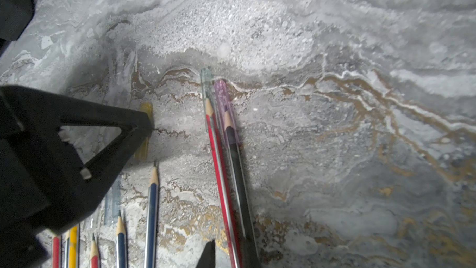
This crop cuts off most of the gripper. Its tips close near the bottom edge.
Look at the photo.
the black pencil @ [239, 176] sideways correction - Right 0.5 cm
the loose bluish cover @ [113, 199] horizontal side vs hand - Left
alignment offset from the tool axis to the red pencil @ [224, 189] - Left 0.5 cm; up 1.4 cm
measured fingertip distance to the purple cover @ [222, 91] - 9.9 cm
TCP to the loose bluish cover @ [113, 199] along tool axis - 6.5 cm
the black pencil @ [239, 176] depth (from camera) - 11.8 cm
fingertip approach distance the red pencil @ [224, 189] - 3.4 cm
